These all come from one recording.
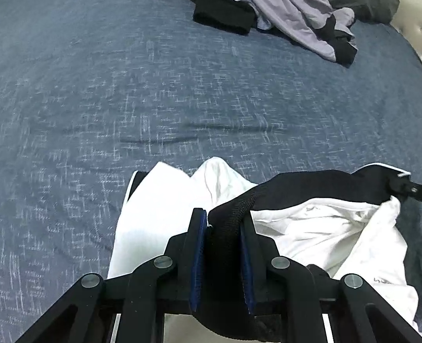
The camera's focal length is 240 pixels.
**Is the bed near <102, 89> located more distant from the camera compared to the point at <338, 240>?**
Yes

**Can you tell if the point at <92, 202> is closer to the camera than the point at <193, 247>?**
No

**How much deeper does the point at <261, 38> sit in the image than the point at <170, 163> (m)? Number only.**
0.178

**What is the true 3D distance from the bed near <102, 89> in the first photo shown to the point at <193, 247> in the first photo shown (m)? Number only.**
0.250

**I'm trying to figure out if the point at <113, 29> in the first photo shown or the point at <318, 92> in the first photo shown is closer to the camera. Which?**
point at <113, 29> in the first photo shown

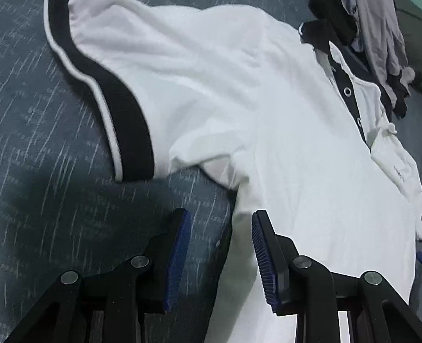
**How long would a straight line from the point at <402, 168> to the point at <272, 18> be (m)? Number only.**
0.346

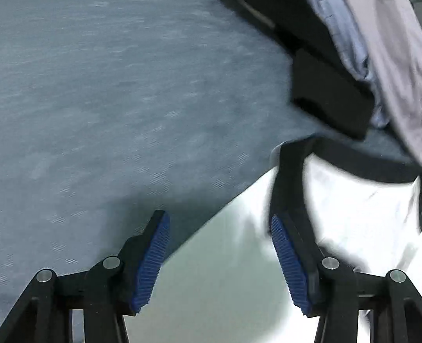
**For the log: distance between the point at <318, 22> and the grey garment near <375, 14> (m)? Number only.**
0.083

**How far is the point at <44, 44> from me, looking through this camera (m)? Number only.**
0.189

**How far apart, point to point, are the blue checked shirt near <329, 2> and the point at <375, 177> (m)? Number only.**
0.209

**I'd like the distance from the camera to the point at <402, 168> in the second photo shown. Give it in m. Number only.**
0.330

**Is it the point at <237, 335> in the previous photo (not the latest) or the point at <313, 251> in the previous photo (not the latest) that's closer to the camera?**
point at <237, 335> in the previous photo (not the latest)

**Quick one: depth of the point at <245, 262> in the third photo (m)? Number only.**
0.164

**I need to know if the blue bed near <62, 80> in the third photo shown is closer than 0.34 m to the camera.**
Yes

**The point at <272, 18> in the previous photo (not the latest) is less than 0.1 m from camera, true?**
No

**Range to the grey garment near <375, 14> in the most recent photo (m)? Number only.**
0.196

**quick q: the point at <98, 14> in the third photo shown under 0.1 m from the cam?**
No

